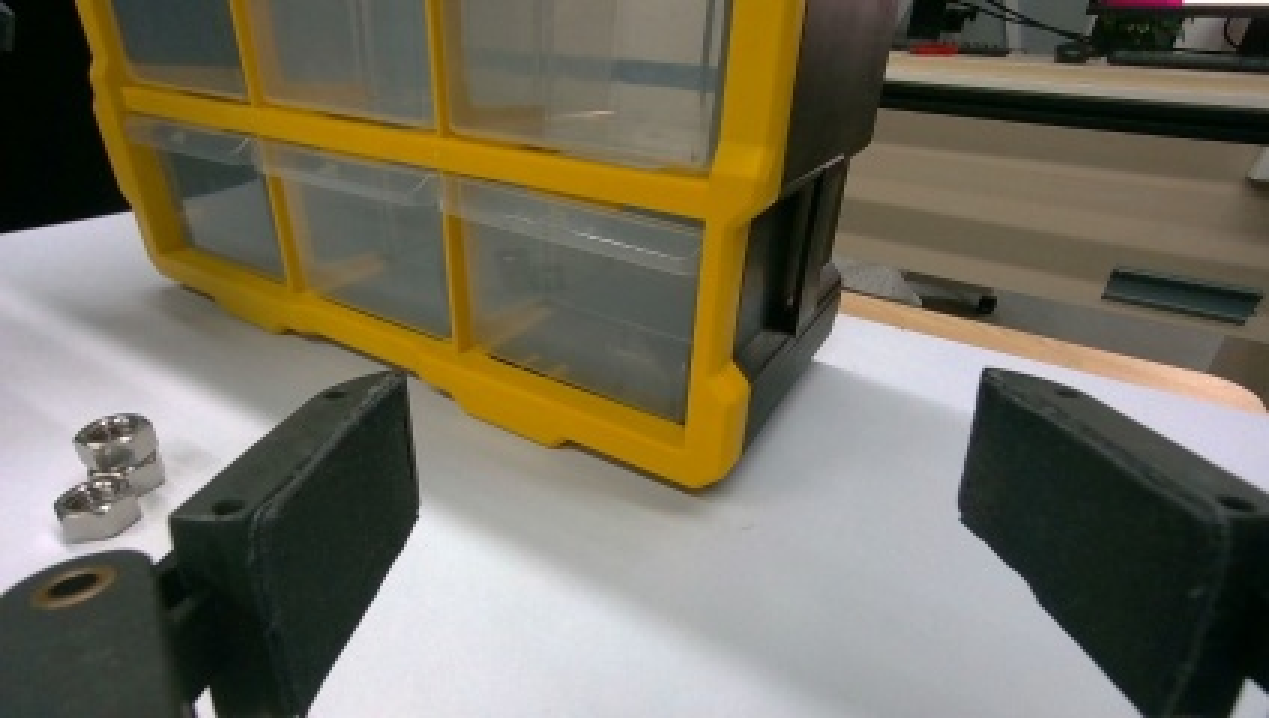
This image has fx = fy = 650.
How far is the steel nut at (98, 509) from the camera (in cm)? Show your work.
True size ≈ 2.1 cm
Edges: (87, 480), (108, 536)
Size in the image = √((108 − 87)² + (536 − 480)²) = 60 px
Distance = focal length × true size / size in the image = 650 × 2.1 / 60 = 22.8 cm
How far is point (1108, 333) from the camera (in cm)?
145.0
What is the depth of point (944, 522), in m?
0.243
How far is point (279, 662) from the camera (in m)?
0.063
